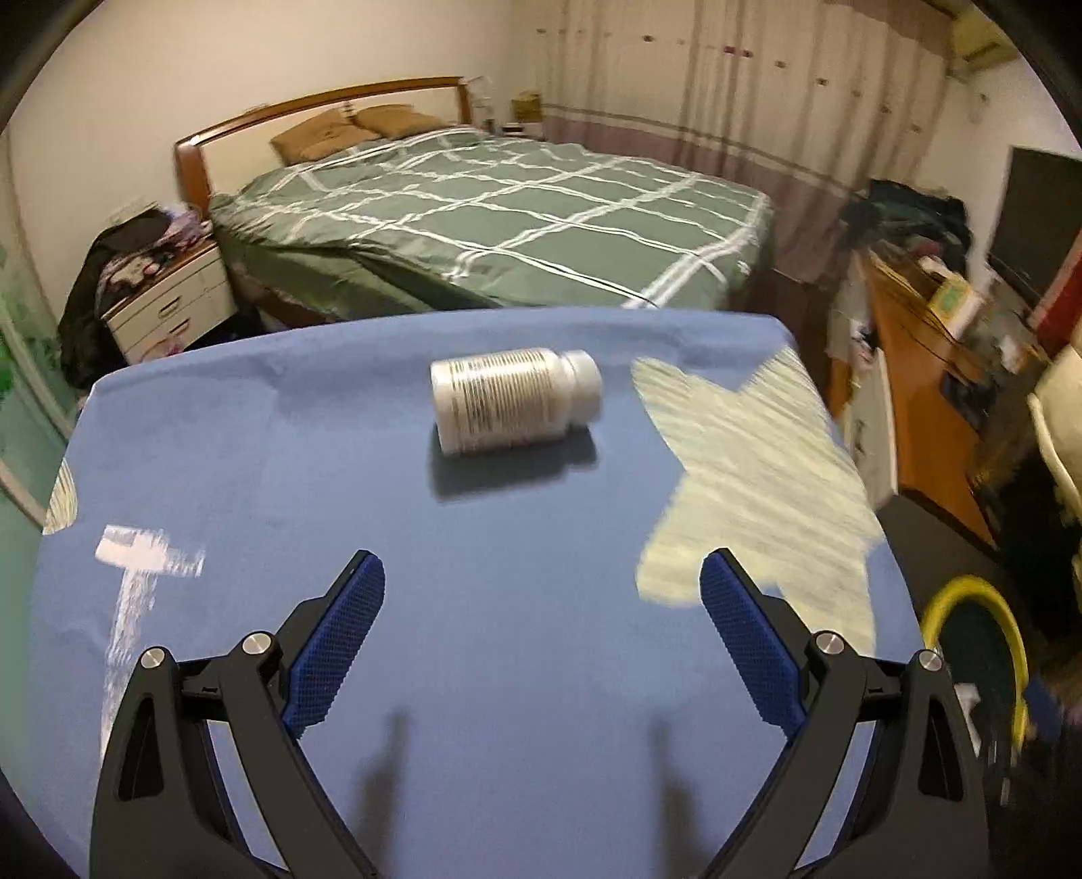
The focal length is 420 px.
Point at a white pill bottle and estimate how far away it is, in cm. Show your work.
Pixel: (514, 401)
Endpoints: (434, 409), (603, 386)
Size in pixels = sqrt((603 - 434)**2 + (409 - 386)**2) = 171 px
True size ~ 8.4 cm
Distance = focal length * true size / size in pixels = 420 * 8.4 / 171 = 20.6 cm
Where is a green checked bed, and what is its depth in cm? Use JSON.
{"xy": [487, 223], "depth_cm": 92.5}
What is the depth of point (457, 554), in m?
0.18
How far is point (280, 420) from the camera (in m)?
0.23
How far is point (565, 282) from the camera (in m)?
0.69
